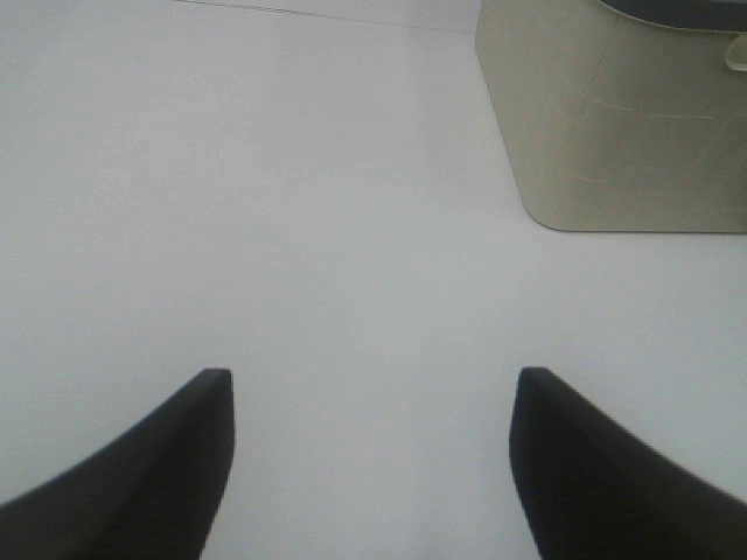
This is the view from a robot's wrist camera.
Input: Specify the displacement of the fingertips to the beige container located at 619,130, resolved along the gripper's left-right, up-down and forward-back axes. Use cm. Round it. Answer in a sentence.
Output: I'd say 16 cm right, 1 cm up and 28 cm forward.
